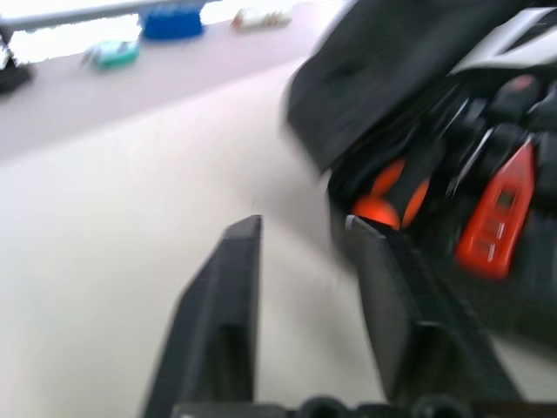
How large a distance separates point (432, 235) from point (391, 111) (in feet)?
0.179

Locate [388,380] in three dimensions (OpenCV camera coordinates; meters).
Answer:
(0.024, 0.037, 0.075)

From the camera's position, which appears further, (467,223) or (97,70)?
(97,70)

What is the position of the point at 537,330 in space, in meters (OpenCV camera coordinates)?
(0.088, 0.041, 0.116)

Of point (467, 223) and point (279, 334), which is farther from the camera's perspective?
point (467, 223)

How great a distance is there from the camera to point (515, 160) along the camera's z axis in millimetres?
146

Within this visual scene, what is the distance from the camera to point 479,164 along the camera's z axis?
6.05 inches

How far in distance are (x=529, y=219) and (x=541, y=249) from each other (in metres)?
0.012

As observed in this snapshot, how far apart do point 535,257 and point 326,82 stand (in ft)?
0.333

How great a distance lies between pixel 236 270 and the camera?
0.073m

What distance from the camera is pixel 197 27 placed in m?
0.566

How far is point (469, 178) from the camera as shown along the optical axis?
15.3 centimetres

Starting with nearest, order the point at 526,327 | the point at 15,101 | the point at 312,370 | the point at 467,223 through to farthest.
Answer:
the point at 312,370, the point at 526,327, the point at 467,223, the point at 15,101

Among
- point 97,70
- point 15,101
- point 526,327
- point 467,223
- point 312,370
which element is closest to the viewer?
point 312,370

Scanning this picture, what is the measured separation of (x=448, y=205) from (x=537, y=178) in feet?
0.109

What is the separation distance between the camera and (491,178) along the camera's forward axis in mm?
149

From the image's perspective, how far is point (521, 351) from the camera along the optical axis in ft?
0.396

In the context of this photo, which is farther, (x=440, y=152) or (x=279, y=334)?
(x=440, y=152)

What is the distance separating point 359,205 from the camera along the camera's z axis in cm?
14.5

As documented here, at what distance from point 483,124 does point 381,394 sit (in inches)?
5.47

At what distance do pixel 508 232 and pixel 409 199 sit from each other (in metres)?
0.037

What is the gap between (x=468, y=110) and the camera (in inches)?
6.57

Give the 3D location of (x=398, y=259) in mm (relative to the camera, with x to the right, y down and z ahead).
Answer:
(26, 11, 75)
